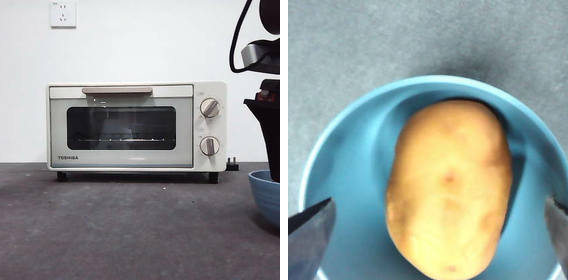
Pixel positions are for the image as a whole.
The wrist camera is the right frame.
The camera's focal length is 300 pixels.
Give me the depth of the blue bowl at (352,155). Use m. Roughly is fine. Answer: 0.15 metres
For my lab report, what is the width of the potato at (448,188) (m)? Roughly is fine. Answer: 0.06 metres
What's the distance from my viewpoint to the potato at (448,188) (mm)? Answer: 127 millimetres
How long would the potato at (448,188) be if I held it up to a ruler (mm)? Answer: 87 millimetres
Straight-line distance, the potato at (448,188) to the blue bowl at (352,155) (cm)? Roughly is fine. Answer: 6 centimetres
